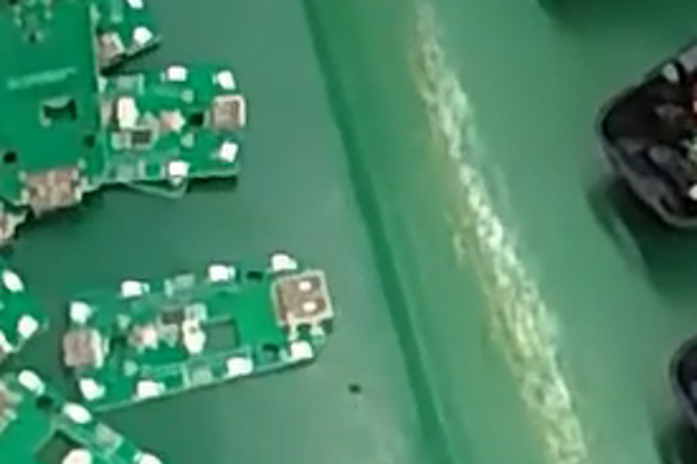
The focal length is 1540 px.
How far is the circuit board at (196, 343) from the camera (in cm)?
37.5
